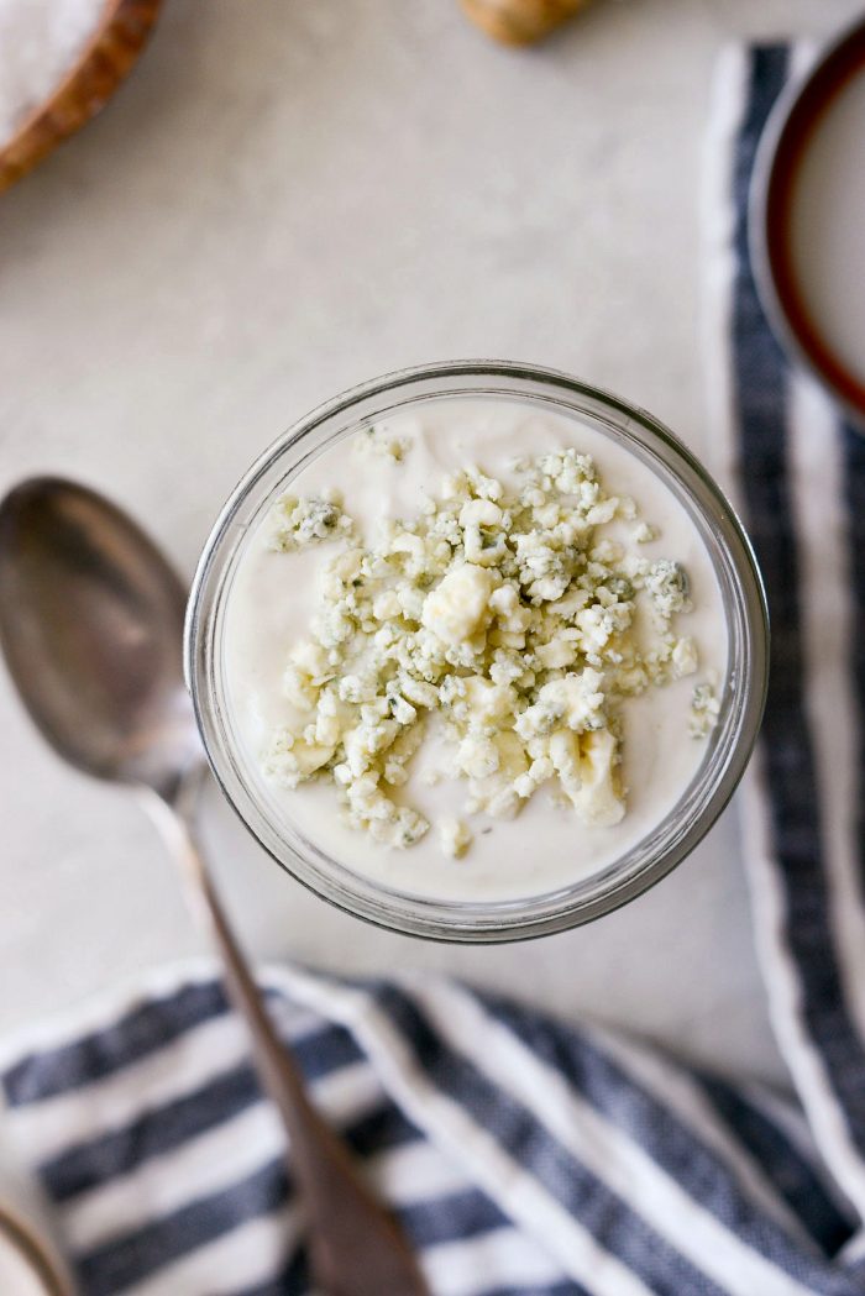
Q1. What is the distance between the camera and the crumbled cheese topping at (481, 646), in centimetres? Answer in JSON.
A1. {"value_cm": 27.6}

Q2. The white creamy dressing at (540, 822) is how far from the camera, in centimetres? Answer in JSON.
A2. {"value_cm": 28.7}

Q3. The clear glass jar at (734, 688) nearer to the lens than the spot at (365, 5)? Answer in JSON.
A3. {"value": true}

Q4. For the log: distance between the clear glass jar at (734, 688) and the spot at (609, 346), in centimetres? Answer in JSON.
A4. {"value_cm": 8.6}

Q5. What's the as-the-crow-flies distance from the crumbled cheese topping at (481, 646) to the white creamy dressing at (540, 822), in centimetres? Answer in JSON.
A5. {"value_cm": 3.0}

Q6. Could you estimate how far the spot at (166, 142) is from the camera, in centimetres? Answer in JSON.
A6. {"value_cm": 35.5}

